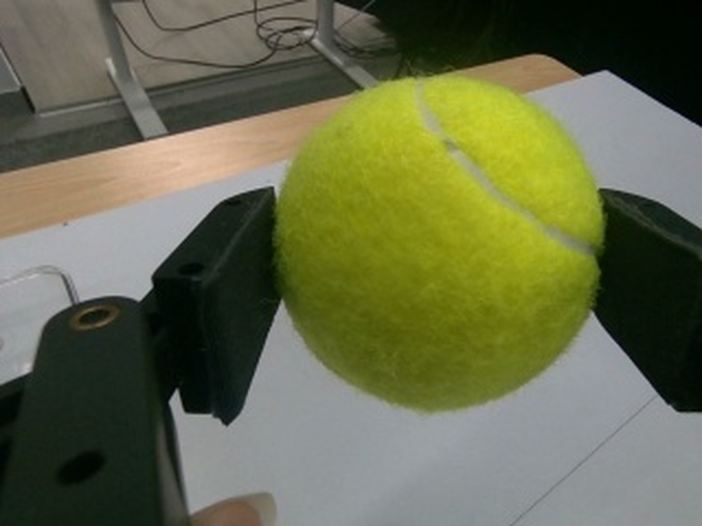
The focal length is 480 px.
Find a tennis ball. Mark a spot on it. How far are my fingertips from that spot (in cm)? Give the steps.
Where the fingertips would meet: at (424, 242), depth ≈ 10.8 cm
Tennis ball: at (439, 224), depth ≈ 8.1 cm
Ahead = object depth − fingertip depth = 8.1 − 10.8 = -2.7 cm
Right of the fingertips ≈ 0.1 cm
Down from the fingertips ≈ -0.2 cm
Distance = √(ahead² + right² + down²) = √((-2.7)² + 0.1² + (-0.2)²) = 2.7 cm
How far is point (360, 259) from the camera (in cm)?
8.5
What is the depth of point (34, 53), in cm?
169.0
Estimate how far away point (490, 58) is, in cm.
158.2
